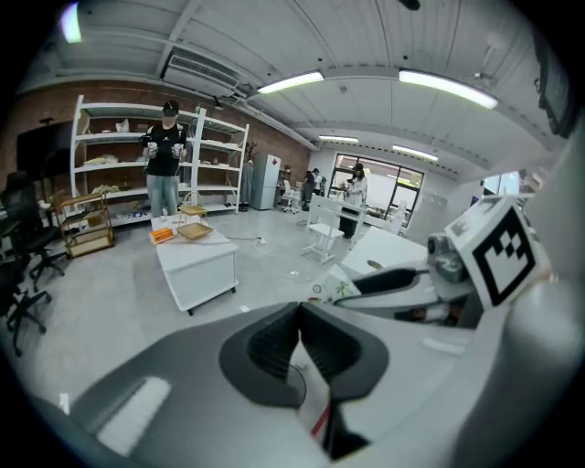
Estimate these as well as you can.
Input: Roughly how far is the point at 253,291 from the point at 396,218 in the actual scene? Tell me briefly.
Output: 4.78 m or so.
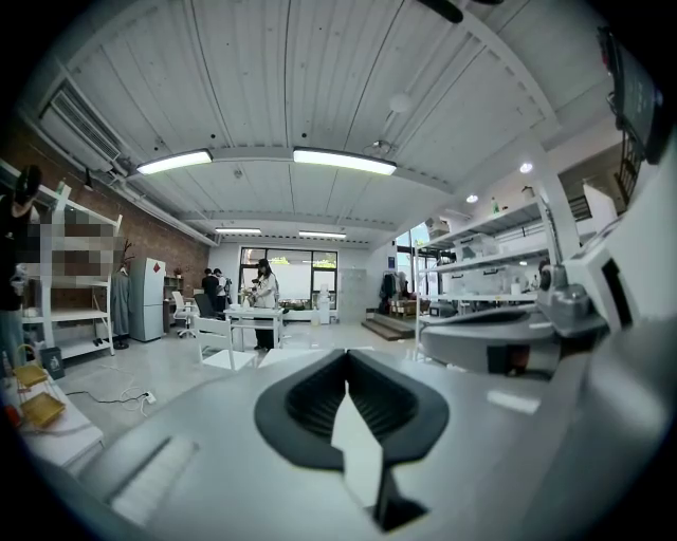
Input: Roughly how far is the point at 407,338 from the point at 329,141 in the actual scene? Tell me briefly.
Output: 3.80 m or so.
